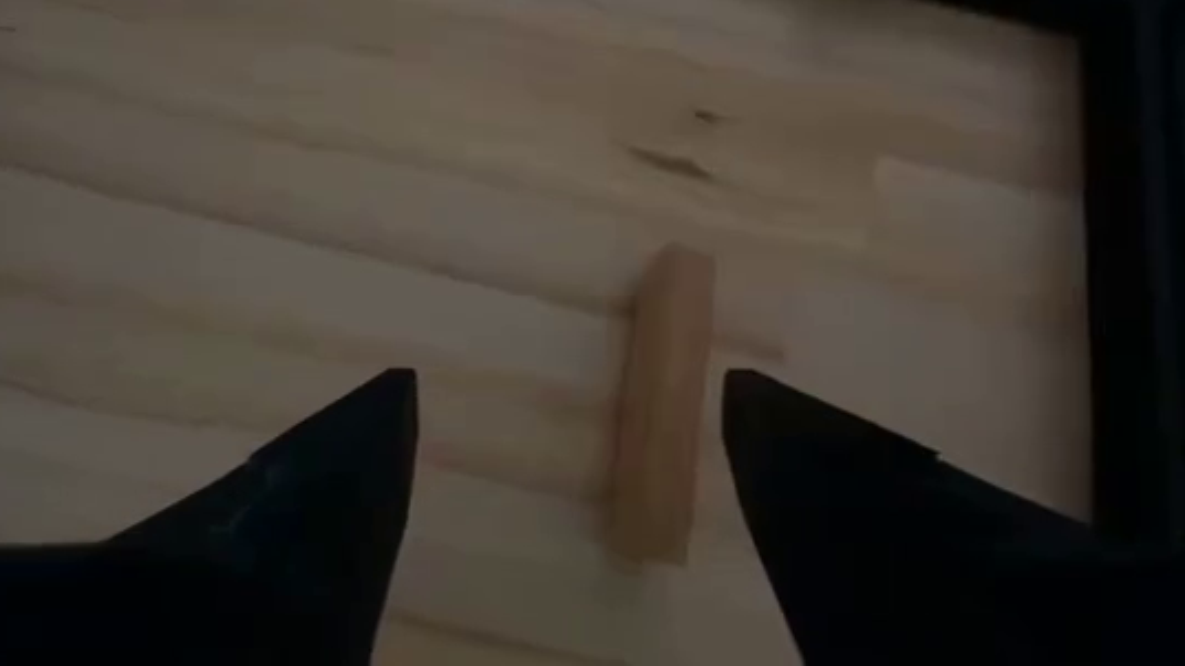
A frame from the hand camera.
Width of the loose tan block at 660,402 greater than 4 cm? Answer yes or no. Answer: no
How long does the loose tan block at 660,402 measure from end to end? I need it in centimetres. Answer: 8.5 cm
Q: distance between the loose tan block at 660,402 and the black frame rail at 1119,248? I need it in centimetres. Answer: 15.0 cm
